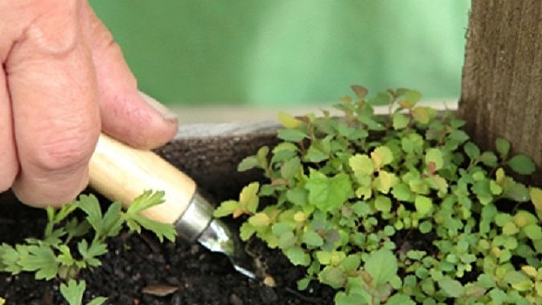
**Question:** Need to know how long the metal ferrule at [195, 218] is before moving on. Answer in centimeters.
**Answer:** 1.1 cm

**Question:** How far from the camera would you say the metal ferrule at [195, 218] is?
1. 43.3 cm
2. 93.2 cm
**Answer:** 1. 43.3 cm

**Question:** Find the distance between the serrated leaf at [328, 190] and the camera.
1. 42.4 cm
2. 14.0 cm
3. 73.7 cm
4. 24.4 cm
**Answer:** 1. 42.4 cm

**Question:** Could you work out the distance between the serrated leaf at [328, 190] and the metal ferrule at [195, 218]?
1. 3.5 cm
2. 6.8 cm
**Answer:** 1. 3.5 cm

